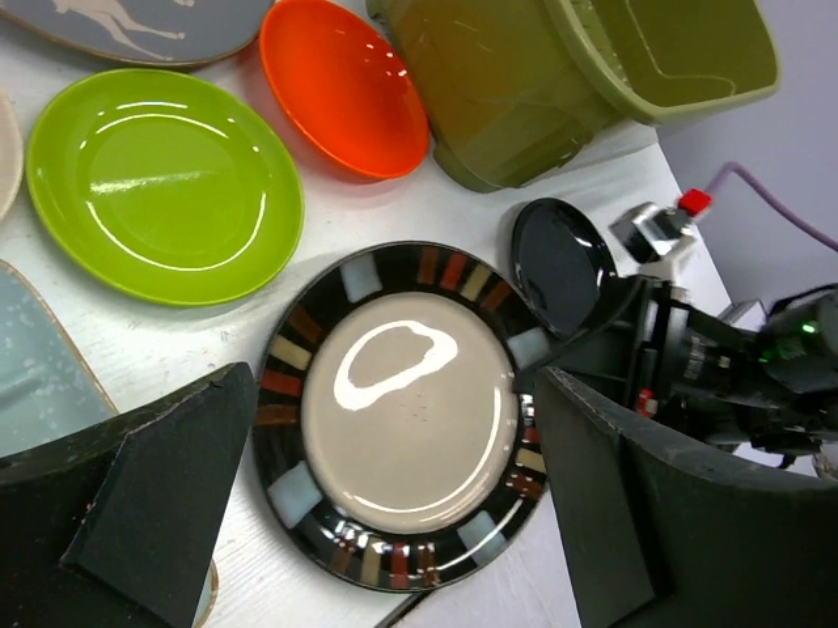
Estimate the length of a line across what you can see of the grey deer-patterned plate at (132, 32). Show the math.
Actual size: about 12.8 cm
Opposite edges: (39, 33), (257, 33)
Size in pixels = 257 - 39 = 218 px
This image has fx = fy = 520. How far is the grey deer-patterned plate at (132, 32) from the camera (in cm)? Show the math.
Distance from the camera = focal length * actual size / size in pixels = 520 * 12.8 / 218 = 30.5 cm
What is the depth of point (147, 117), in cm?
31.0
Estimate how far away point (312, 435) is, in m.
0.318
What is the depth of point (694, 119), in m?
0.404
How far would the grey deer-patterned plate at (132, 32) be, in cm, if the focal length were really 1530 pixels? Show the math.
Distance from the camera = focal length * actual size / size in pixels = 1530 * 12.8 / 218 = 89.8 cm
